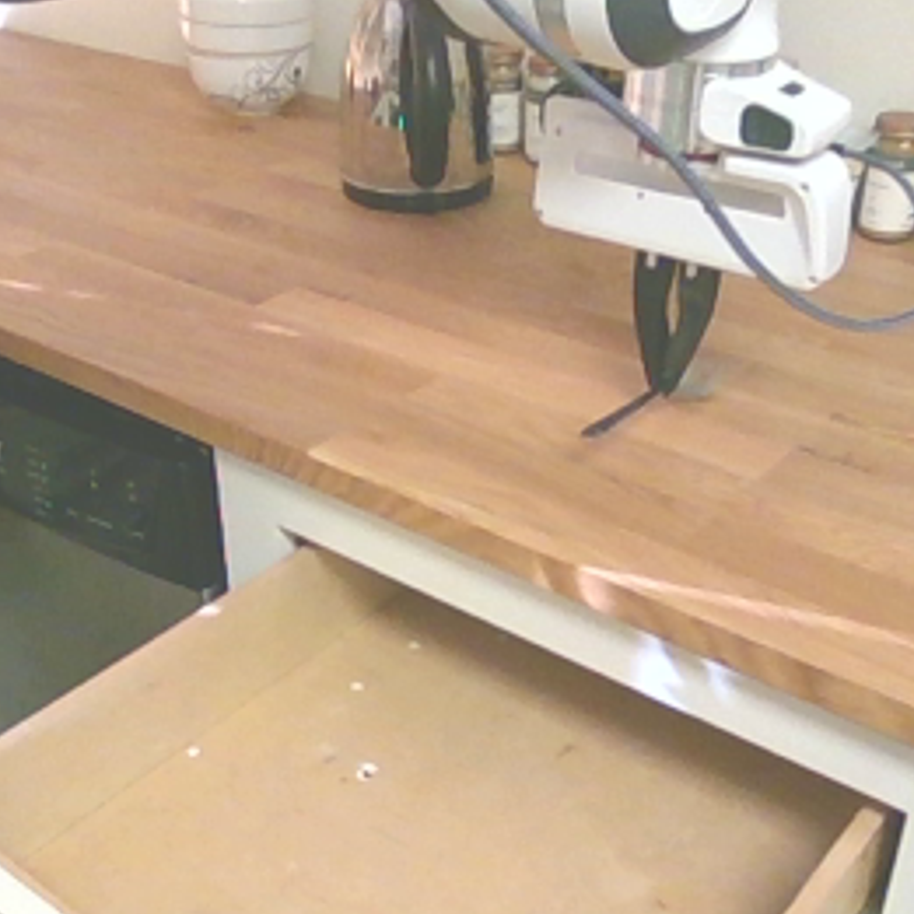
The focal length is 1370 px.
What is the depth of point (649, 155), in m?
0.81
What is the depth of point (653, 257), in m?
0.85
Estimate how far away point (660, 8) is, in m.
0.67
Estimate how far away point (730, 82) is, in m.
0.76
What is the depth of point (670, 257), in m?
0.85
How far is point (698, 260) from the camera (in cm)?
83.6
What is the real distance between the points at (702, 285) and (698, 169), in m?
0.07
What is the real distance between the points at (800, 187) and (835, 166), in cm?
2.5
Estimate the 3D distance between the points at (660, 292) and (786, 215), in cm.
10.3
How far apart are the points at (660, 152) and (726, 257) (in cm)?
7.4
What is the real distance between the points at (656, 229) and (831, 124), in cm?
12.3
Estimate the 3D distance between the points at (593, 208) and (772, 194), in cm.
11.8
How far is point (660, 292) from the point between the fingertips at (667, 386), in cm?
7.0
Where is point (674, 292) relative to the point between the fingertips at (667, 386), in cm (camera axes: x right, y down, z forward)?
-0.4, -5.5, -4.6
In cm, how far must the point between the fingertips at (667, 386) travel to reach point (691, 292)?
7.6
